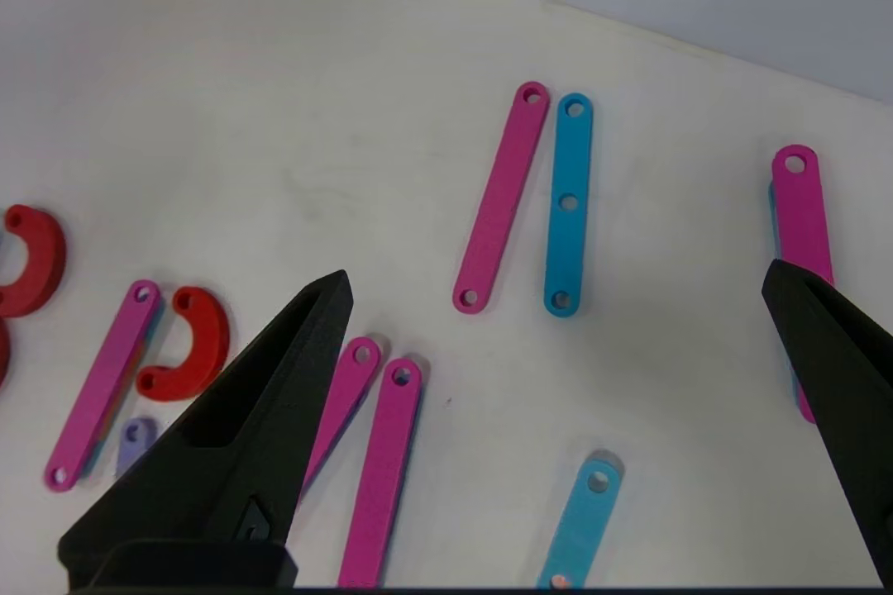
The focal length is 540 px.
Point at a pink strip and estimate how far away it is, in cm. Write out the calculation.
Position in the image: (510, 168)
Opposite edges: (465, 313), (537, 82)
Apparent size = sqrt((537 - 465)^2 + (313 - 82)^2) = 242 px
Physical size: about 12.8 cm
Distance = focal length * physical size / apparent size = 540 * 12.8 / 242 = 28.6 cm
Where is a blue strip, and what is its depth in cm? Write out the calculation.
Position in the image: (565, 246)
Opposite edges: (560, 317), (577, 93)
Apparent size = sqrt((577 - 560)^2 + (317 - 93)^2) = 225 px
Physical size: about 11.8 cm
Distance = focal length * physical size / apparent size = 540 * 11.8 / 225 = 28.3 cm
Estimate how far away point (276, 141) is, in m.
0.320
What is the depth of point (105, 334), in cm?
32.1
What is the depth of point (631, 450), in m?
0.260
